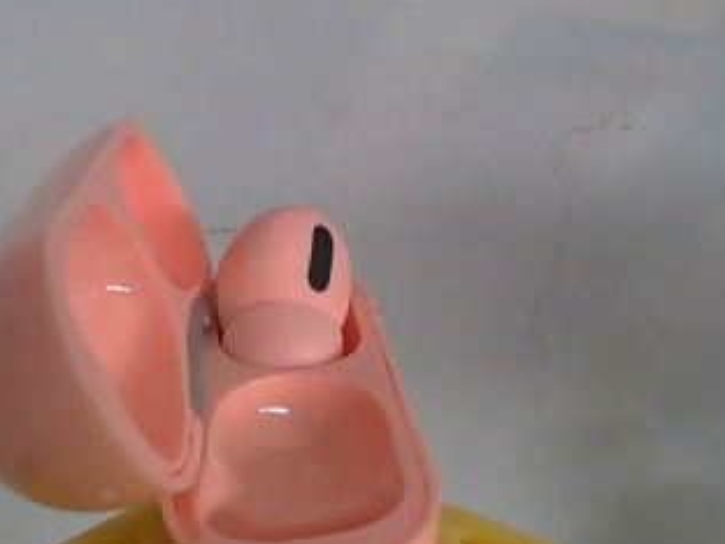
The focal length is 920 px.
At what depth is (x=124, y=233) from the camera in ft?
0.28

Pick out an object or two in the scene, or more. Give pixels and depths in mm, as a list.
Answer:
- empty socket (305, 445): 82 mm
- seated earbud (289, 289): 91 mm

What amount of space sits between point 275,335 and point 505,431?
259 millimetres

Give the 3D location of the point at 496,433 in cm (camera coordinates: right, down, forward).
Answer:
(4.7, 5.7, 33.2)

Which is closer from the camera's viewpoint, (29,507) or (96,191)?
(96,191)

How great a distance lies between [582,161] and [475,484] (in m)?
0.21

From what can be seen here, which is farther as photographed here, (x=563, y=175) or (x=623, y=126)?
(x=623, y=126)

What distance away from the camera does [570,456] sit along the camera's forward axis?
1.122ft

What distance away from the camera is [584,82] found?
0.52 meters

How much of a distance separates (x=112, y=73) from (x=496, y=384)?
19.0cm

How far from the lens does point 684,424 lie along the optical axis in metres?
0.38

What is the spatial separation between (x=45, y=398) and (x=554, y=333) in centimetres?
33.0

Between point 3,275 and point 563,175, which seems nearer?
point 3,275

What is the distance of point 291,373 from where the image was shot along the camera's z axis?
86 millimetres

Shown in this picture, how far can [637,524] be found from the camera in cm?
33.8

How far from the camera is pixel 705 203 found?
19.58 inches

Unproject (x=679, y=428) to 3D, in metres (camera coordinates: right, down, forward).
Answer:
(0.126, 0.062, 0.379)

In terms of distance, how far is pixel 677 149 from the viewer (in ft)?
1.70
